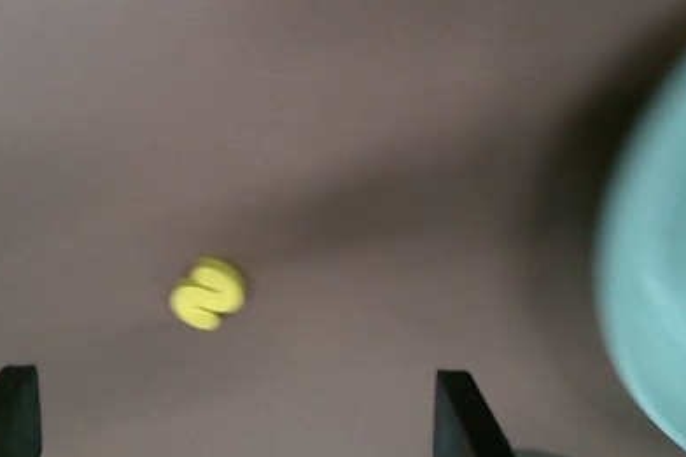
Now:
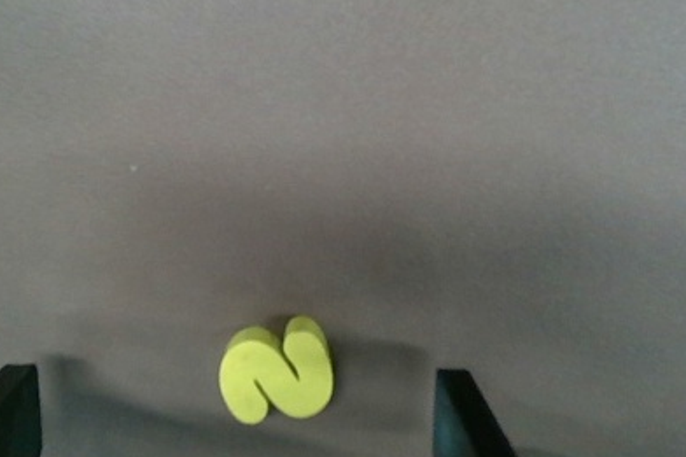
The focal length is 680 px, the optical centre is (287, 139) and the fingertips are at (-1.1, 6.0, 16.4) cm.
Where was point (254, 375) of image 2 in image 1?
[194, 303]
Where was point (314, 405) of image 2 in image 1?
[237, 301]
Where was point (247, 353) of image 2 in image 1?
[184, 295]
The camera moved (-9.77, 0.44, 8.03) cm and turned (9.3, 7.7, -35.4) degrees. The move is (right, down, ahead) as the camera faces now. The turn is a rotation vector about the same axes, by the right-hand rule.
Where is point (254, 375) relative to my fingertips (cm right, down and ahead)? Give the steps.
Same point in image 1: (194, 303)
Lens distortion: small
With the camera's turn undone = (194, 303) rotated by (-9.3, -7.7, 35.4) degrees = (-23, 305)
Shift in x = -23 − 254 = -277 px
Pixels from centre = -23 − 287 = -310 px
Depth = (focal length × move right − pixels from centre × move ahead) / shift = (680 × (-9.77) − (-310) × 8.03) / (-277) = (-6643.6 − (-2489.3)) / (-277) = -4154.3 / (-277) = 15.0 cm
Right of the camera = (x − centre x) × depth / focal length = (254 − 287) × 15.0 / 680 = -0.7 cm
Down from the camera = (y − centre y) × depth / focal length = (375 − 139) × 15.0 / 680 = 5.2 cm
From the fingertips = (right, down, depth) − fingertips = (-0.7, 5.2, 15.0) − (-1.1, 6.0, 16.4) = (0.4, -0.8, -1.4) cm
Between the fingers? yes
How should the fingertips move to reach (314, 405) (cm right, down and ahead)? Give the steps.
Same point in image 1: (237, 301)
Lens distortion: small
With the camera's turn undone = (237, 301) rotated by (-9.3, -7.7, 35.4) degrees = (18, 329)
Shift in x = 18 − 314 = -296 px
Pixels from centre = 18 − 287 = -269 px
Depth = (focal length × move right − pixels from centre × move ahead) / shift = (680 × (-9.77) − (-269) × 8.03) / (-296) = (-6643.6 − (-2160.07)) / (-296) = -4483.53 / (-296) = 15.1 cm
Right of the camera = (x − centre x) × depth / focal length = (314 − 287) × 15.1 / 680 = 0.6 cm
Down from the camera = (y − centre y) × depth / focal length = (405 − 139) × 15.1 / 680 = 5.9 cm
From the fingertips = (right, down, depth) − fingertips = (0.6, 5.9, 15.1) − (-1.1, 6.0, 16.4) = (1.7, -0.1, -1.3) cm
Between the fingers? yes
